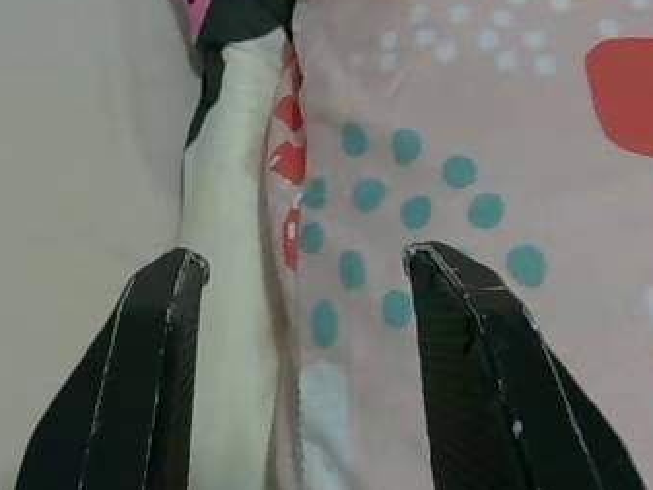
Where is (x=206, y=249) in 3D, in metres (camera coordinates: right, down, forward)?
(-0.056, 0.002, 0.373)

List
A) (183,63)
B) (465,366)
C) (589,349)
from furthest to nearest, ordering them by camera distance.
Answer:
(183,63) > (589,349) > (465,366)

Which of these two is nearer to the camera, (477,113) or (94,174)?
(477,113)

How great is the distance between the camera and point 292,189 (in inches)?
13.55

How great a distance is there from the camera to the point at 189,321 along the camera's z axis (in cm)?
10.0

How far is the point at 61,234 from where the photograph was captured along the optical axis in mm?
409

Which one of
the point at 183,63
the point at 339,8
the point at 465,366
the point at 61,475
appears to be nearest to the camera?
the point at 61,475

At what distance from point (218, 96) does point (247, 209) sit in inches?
3.12

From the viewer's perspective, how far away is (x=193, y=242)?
1.257 feet

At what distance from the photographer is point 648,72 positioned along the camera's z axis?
311 millimetres

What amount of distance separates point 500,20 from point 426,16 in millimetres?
31

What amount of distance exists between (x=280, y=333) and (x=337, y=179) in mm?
73

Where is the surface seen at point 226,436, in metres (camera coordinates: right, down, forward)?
(-0.043, 0.081, 0.340)

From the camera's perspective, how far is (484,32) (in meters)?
0.326

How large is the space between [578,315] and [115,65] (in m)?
0.319

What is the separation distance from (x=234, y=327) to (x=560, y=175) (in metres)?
0.150

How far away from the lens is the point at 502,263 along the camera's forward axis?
0.282m

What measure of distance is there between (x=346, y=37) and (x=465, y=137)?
8.7 cm

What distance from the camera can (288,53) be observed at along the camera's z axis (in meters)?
0.418

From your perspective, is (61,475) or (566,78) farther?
(566,78)

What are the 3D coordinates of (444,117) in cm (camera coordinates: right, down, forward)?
(4.5, -5.0, 31.3)

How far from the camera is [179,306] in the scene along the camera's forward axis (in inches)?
3.70

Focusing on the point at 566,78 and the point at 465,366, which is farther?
the point at 566,78
